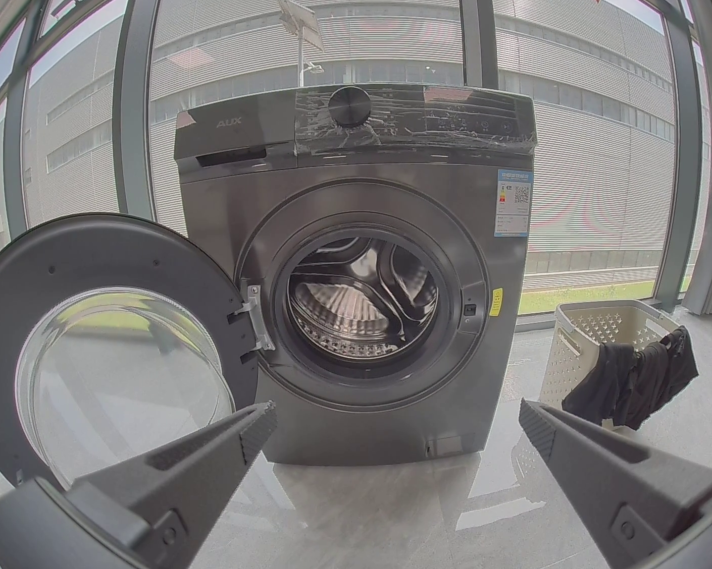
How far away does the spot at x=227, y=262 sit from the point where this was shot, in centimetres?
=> Looks like 43.1 centimetres.
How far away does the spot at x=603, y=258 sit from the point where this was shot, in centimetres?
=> Looks like 103.6 centimetres.
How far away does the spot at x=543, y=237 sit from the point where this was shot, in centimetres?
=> Looks like 101.6 centimetres.
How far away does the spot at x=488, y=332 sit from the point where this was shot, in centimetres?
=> Looks like 45.5 centimetres.
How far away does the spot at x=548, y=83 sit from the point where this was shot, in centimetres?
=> Looks like 74.5 centimetres.
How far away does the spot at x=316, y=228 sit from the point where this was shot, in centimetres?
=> Looks like 40.8 centimetres.
